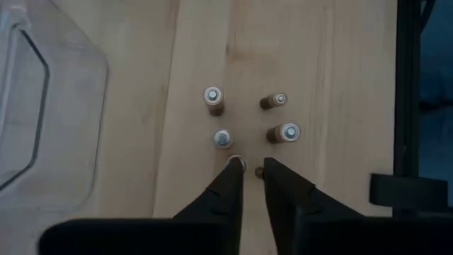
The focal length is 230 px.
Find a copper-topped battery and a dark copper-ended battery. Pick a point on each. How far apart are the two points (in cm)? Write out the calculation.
Copper-topped battery: at (276, 100), depth ≈ 15.4 cm
Dark copper-ended battery: at (213, 95), depth ≈ 14.7 cm
Difference in the image plane ≈ 4.2 cm
Depth difference = 15.4 - 14.7 = 0.7 cm
Straight-line distance = √(difference in the image plane² + depth difference²) = √(4.2² + 0.7²) = 4.3 cm
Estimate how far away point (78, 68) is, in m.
0.200
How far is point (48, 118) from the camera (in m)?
0.196
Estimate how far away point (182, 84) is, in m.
0.199
